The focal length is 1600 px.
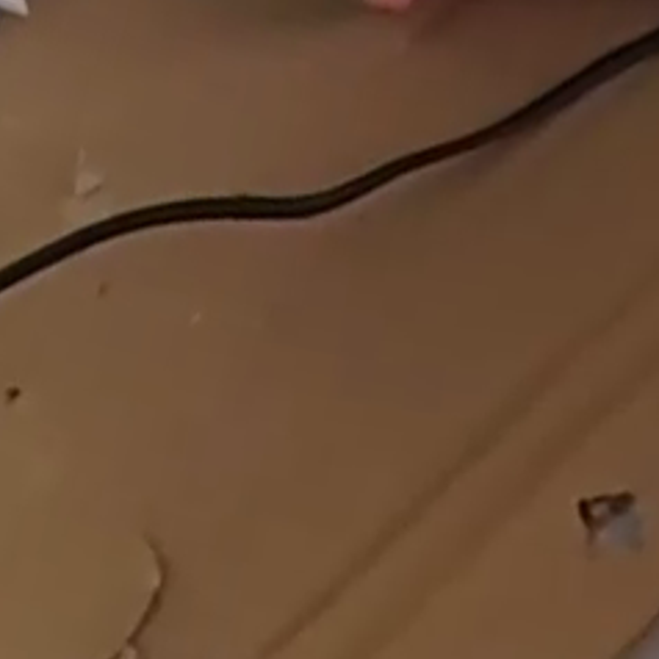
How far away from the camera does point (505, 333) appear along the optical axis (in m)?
0.325

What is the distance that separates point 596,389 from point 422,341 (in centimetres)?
3.5

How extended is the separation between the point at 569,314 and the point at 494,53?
78 mm

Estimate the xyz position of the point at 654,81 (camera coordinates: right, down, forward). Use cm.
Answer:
(7.1, -5.5, 35.6)

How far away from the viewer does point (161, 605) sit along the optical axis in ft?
0.972

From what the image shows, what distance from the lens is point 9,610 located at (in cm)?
29.6

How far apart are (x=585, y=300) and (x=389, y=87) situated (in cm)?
8.1

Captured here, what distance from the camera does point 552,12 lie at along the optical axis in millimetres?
371

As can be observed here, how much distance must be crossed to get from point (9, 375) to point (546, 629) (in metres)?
0.116

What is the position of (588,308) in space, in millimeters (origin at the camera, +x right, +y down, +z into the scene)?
(52, -4, 327)

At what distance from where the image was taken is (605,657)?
0.931 feet

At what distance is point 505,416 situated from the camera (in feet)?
1.060

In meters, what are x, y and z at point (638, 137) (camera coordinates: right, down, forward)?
(0.066, -0.041, 0.346)

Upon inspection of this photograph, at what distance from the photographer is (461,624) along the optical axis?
29.1 centimetres

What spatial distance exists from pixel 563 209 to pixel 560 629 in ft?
0.296

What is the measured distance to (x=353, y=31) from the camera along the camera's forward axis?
0.368 metres

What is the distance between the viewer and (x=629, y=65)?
0.359 meters
